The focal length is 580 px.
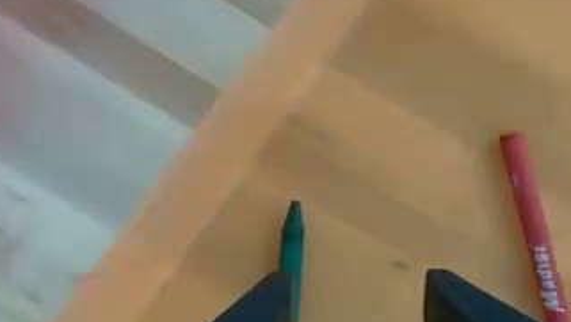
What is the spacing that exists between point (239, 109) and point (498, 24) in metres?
0.096

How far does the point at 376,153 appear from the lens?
20.0 centimetres

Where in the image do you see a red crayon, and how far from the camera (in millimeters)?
(532, 237), 194 millimeters

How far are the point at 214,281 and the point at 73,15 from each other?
105 millimetres

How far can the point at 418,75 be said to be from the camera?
0.203 m

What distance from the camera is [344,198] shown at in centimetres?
19.9

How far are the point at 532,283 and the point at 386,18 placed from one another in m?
0.106

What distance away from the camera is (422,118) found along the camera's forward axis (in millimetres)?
201

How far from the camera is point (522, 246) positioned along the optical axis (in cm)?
19.6

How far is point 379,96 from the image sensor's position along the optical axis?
0.663 ft

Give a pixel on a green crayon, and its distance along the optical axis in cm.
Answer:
(296, 237), 19.7 cm

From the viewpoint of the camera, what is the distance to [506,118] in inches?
7.90

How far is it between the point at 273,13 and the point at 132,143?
0.218 feet

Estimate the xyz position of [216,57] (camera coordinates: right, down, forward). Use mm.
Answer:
(-24, -35, 205)

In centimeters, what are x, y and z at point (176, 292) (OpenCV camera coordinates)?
(-3.7, 4.5, 19.7)

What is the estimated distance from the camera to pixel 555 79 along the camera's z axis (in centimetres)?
20.1
